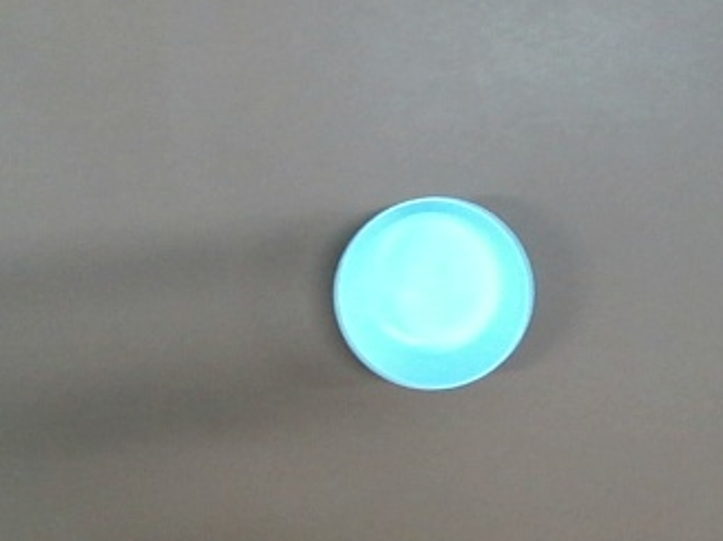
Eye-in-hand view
Is the blue bowl small enough across to fit a 5.7 cm opening? Answer in JSON. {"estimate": false}
depth of the blue bowl
Give it in cm. Answer in JSON. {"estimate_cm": 55.6}
